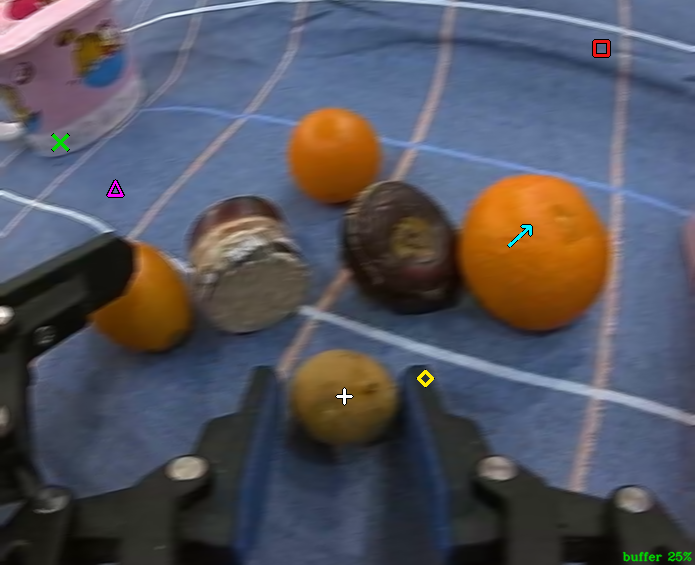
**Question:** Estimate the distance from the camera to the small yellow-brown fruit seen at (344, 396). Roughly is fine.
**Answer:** approx. 11 cm

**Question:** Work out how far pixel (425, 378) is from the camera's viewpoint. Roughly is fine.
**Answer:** approx. 11 cm

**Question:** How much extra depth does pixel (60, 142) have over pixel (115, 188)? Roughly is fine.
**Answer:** approx. 3 cm

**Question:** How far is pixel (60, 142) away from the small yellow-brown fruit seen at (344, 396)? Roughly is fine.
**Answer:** approx. 24 cm

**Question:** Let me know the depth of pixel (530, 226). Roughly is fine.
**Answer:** approx. 12 cm

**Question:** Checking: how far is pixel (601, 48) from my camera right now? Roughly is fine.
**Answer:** approx. 18 cm

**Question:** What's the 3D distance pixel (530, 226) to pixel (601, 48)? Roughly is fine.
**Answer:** approx. 14 cm

